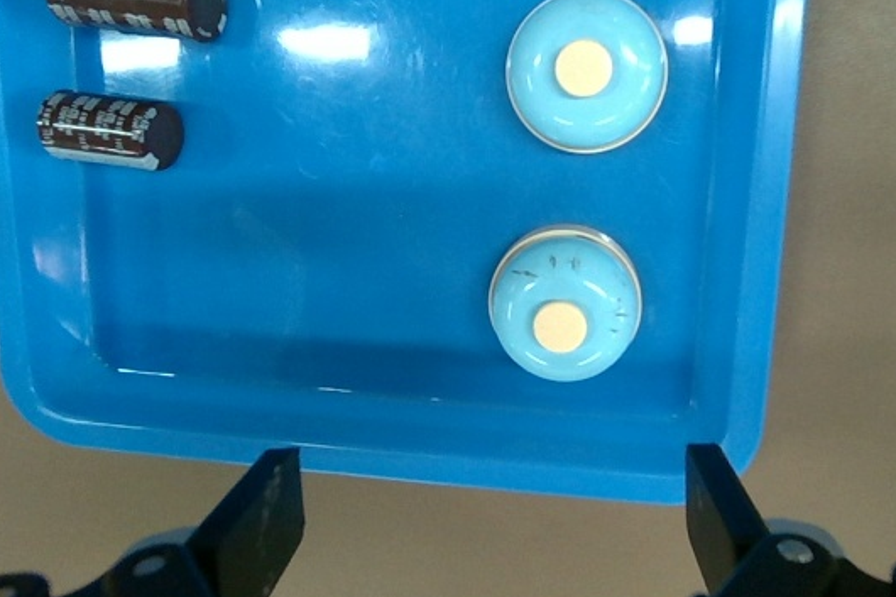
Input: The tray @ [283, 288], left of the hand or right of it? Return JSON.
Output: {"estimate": "left"}
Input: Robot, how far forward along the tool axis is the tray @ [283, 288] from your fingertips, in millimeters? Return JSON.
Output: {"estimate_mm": 142}
